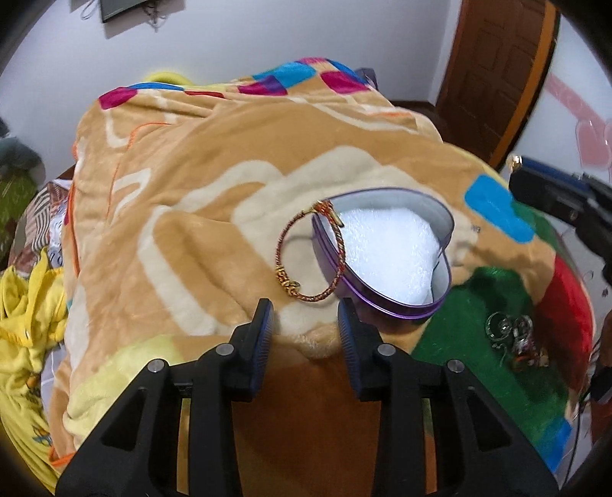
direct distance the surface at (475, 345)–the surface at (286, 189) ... 195 millimetres.
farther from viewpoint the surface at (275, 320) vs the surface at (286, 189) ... The surface at (286, 189).
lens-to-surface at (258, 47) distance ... 905 millimetres.
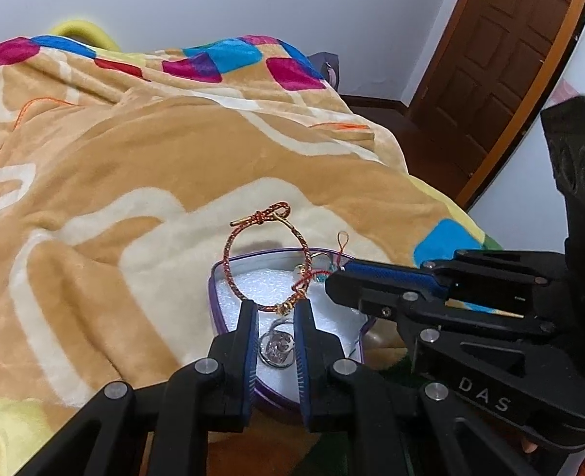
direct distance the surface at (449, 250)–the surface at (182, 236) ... 238 millimetres.
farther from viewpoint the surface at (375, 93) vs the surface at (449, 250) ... The surface at (375, 93).
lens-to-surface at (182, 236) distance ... 199 millimetres.
